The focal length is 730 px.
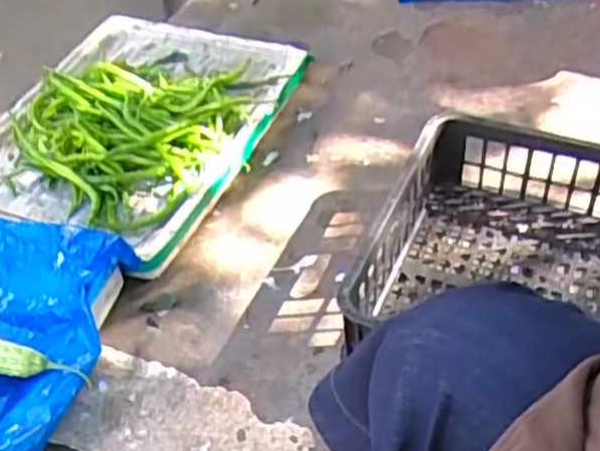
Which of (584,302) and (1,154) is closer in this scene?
(584,302)

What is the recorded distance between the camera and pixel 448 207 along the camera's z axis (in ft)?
3.726

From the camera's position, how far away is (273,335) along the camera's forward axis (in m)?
0.981

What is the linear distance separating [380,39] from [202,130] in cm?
49.0

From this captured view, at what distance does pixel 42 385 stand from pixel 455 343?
2.088ft

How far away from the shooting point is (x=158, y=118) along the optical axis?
3.923 feet

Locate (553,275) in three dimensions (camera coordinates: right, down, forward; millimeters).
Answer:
(356, 70, 1033)

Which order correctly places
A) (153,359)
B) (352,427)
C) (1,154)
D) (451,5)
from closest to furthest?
1. (352,427)
2. (153,359)
3. (1,154)
4. (451,5)

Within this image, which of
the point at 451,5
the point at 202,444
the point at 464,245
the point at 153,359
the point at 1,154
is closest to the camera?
the point at 202,444

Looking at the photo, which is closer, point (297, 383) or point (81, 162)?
point (297, 383)

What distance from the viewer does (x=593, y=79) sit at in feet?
4.492

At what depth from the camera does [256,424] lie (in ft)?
2.898

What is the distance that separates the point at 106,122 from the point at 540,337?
942mm

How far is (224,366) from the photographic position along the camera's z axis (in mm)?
954

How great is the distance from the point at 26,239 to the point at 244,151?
0.381m

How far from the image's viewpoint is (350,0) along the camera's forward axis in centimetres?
168.9

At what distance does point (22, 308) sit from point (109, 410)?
192 millimetres

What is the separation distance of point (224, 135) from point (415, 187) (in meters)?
0.339

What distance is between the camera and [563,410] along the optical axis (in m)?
0.318

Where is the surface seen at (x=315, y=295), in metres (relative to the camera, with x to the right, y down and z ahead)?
(0.021, 0.098, 1.030)

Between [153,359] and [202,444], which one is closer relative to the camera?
[202,444]

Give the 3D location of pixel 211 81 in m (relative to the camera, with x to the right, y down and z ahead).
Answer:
(-0.150, -0.244, 1.254)

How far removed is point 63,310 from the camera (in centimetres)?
94.1
